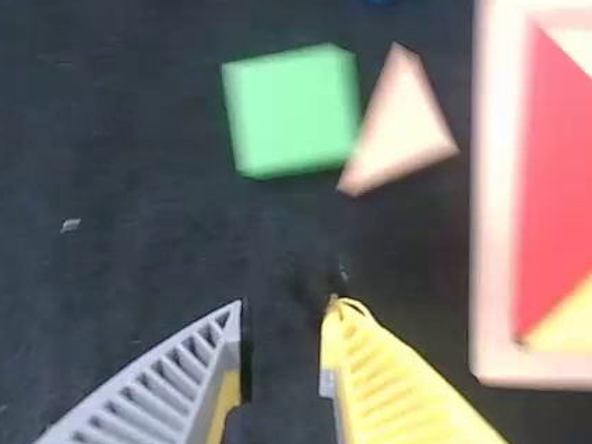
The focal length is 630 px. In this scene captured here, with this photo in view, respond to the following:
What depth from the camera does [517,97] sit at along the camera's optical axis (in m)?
0.187

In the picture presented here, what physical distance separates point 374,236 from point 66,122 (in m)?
0.105

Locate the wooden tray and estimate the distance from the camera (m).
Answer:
(493,172), 0.186 m

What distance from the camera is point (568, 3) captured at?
19.1 cm

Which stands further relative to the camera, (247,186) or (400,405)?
(247,186)

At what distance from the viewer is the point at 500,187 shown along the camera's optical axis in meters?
0.185

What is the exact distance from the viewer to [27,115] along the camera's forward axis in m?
0.205

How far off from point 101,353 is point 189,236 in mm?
46

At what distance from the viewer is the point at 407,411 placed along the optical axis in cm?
9.9

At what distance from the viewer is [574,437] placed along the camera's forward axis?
7.24 inches

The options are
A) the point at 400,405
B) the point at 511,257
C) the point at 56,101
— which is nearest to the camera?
the point at 400,405

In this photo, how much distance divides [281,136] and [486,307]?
77 millimetres

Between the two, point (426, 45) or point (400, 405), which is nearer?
point (400, 405)

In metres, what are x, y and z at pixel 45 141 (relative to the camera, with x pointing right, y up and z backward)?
(-0.081, 0.026, -0.204)

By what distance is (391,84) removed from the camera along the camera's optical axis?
189mm

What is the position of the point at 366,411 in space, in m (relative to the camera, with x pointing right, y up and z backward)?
(0.011, -0.030, -0.100)

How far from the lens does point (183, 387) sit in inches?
4.14

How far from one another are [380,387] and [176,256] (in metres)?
0.106
